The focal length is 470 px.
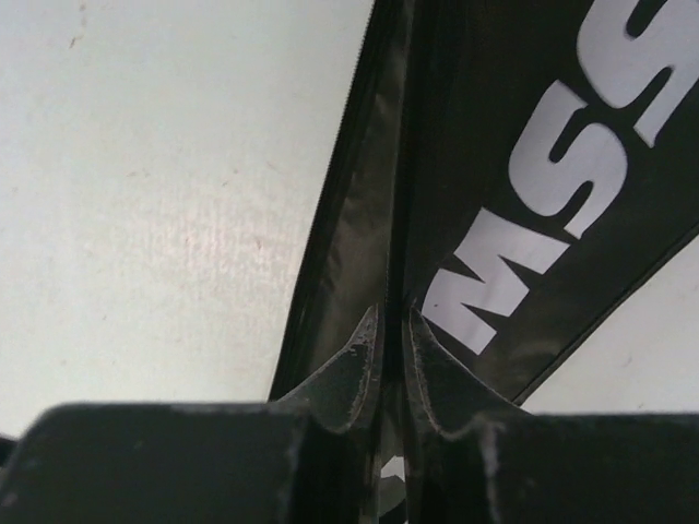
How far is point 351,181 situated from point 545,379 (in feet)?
0.483

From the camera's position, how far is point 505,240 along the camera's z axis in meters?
0.215

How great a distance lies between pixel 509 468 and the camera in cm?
3.0

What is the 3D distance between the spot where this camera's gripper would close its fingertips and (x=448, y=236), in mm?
82

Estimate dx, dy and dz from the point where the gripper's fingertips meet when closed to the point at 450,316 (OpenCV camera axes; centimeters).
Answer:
(3.8, 1.1, 8.8)

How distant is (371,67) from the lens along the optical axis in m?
0.195

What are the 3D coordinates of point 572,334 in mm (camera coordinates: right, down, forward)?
(114, 37, 229)

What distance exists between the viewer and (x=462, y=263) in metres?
0.224

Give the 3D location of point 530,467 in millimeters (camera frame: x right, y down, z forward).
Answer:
(12, 14, 30)

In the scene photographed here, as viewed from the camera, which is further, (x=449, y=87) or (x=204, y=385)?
(x=204, y=385)

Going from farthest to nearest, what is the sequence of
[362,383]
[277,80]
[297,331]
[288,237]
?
[297,331] → [288,237] → [277,80] → [362,383]

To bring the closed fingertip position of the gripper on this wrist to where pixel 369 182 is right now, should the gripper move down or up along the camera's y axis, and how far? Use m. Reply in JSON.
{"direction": "up", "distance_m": 0.053}

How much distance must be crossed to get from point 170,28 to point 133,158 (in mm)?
66

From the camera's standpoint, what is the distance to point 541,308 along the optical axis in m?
0.225

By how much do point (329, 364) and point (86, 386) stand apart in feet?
0.940

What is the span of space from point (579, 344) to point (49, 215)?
289mm

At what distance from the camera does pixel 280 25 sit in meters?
0.199

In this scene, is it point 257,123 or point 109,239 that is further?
point 109,239

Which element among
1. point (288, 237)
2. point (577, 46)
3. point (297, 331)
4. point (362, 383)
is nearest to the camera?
point (362, 383)

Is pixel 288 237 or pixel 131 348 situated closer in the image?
pixel 288 237

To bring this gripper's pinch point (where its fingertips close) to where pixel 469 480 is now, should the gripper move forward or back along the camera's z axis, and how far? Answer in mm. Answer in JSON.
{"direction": "back", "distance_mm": 114}

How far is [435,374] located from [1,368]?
1.140 ft

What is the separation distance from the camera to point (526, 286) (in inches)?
8.74

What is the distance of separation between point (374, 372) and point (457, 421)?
0.028 meters

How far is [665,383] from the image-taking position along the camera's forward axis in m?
0.231

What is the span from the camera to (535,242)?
212 mm

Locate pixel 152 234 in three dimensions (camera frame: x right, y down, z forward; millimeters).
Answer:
(-103, -15, 259)
